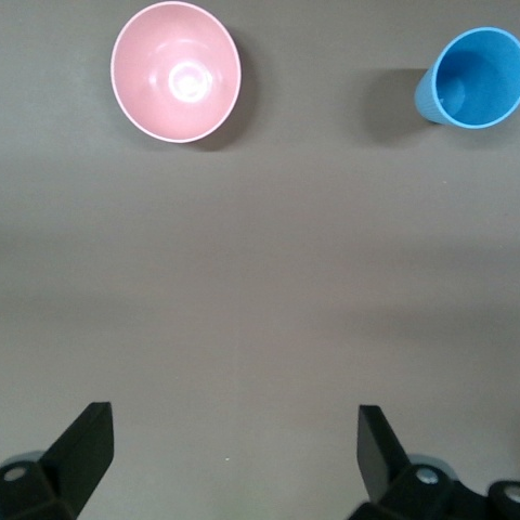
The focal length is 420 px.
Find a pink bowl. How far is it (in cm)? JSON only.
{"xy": [176, 62], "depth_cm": 46.5}
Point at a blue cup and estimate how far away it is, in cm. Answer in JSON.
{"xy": [475, 86], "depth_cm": 43.7}
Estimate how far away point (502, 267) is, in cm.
50.8
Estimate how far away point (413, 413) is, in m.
0.562
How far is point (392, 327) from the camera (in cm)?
53.5
